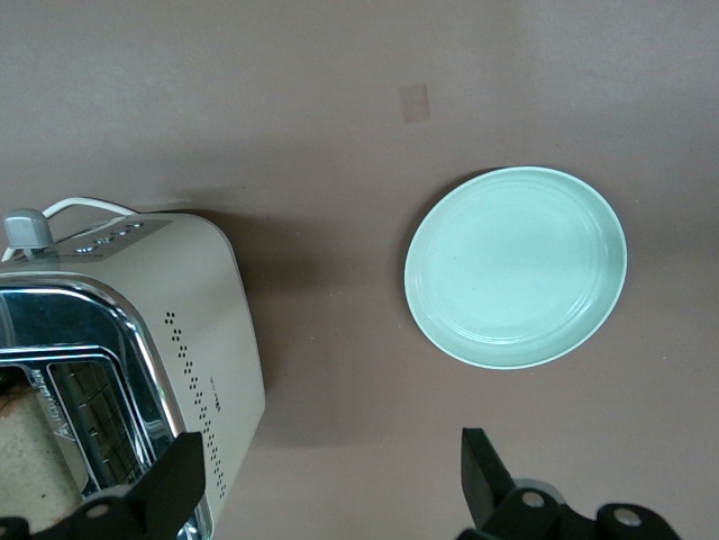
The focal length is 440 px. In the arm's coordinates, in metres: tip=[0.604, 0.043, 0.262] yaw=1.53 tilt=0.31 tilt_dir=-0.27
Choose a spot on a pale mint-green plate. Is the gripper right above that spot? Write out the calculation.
Pale mint-green plate: pixel (515, 270)
Going straight down, the gripper lands at: (371, 232)
Offset right in the image ≈ 0.136 m
Offset up in the image ≈ -0.036 m
Image right, in the arm's axes = (cos(yaw), sin(yaw)) = (cos(1.53), sin(1.53)) = (0.041, 0.999)
Image up, in the arm's axes = (-sin(yaw), cos(yaw)) = (-0.999, 0.041)
Move = offset right · image right + offset up · image up = 0.136 · (0.041, 0.999) + (-0.036) · (-0.999, 0.041) = (0.042, 0.134) m
Target = tip + move = (0.604, 0.043) + (0.042, 0.134) = (0.646, 0.177) m
Length of the move = √(0.042² + 0.134²) = 0.140 m
Lined up (within 0.02 m)? 0.140 ≥ 0.02, so no
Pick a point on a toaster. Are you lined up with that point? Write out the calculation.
Toaster: pixel (126, 321)
Going straight down, the gripper lands at: (371, 232)
Offset right in the image ≈ -0.138 m
Offset up in the image ≈ -0.001 m
Image right, in the arm's axes = (cos(yaw), sin(yaw)) = (cos(1.53), sin(1.53)) = (0.041, 0.999)
Image up, in the arm's axes = (-sin(yaw), cos(yaw)) = (-0.999, 0.041)
Move = offset right · image right + offset up · image up = -0.138 · (0.041, 0.999) + (-0.001) · (-0.999, 0.041) = (-0.005, -0.138) m
Target = tip + move = (0.604, 0.043) + (-0.005, -0.138) = (0.599, -0.095) m
Length of the move = √((-0.005)² + (-0.138)²) = 0.138 m
Lined up (within 0.02 m)? 0.138 ≥ 0.02, so no
